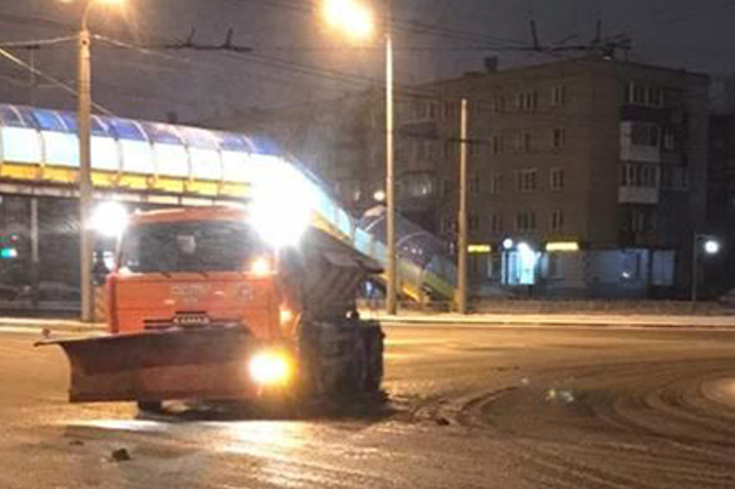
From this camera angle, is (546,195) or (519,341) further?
(546,195)

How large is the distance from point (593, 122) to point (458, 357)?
5408 cm

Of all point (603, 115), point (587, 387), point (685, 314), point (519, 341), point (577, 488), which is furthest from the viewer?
point (603, 115)

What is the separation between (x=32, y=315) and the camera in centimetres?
4688

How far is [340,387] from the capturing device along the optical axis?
16.0 m

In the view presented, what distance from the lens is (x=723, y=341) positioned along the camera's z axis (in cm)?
3058

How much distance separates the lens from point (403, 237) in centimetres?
5358

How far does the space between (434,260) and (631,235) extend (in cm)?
2590

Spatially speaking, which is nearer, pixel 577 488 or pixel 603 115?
pixel 577 488

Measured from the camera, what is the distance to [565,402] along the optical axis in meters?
15.7

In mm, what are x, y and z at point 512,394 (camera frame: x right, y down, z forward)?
(2101, 2161, 16838)

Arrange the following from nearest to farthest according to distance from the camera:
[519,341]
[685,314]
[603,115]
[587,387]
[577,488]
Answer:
[577,488] < [587,387] < [519,341] < [685,314] < [603,115]

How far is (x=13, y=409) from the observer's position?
14.6m

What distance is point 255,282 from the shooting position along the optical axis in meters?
14.0

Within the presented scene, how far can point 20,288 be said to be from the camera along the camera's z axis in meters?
65.9

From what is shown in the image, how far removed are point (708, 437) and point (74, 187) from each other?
39.4 m

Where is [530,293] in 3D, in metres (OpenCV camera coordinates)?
(10.53, 3.15, 75.19)

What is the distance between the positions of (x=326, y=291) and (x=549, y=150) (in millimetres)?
63302

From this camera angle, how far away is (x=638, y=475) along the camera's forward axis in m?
9.81

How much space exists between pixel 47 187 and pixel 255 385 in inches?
1422

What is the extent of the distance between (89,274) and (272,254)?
2099cm

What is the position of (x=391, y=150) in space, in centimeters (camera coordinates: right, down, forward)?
(86, -345, 4263)

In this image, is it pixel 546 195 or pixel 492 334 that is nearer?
pixel 492 334
